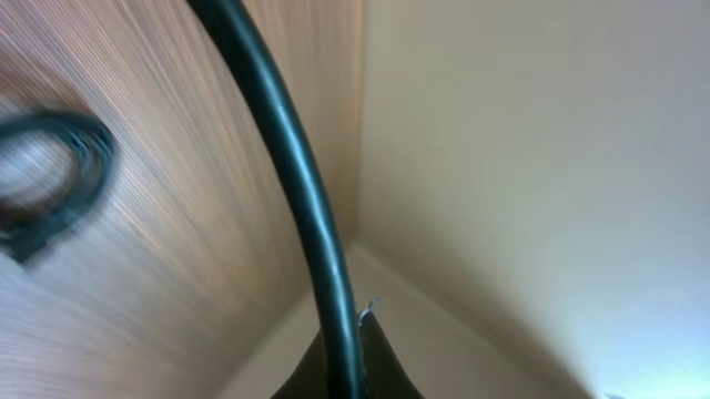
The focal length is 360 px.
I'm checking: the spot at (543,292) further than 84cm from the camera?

No.

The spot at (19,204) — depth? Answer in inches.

10.4in.

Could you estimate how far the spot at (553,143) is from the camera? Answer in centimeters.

43.1cm.

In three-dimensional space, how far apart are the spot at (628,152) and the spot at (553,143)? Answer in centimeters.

7.6cm.

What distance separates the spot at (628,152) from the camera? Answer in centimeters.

37.9cm.

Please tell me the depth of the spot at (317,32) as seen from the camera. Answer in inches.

16.8in.

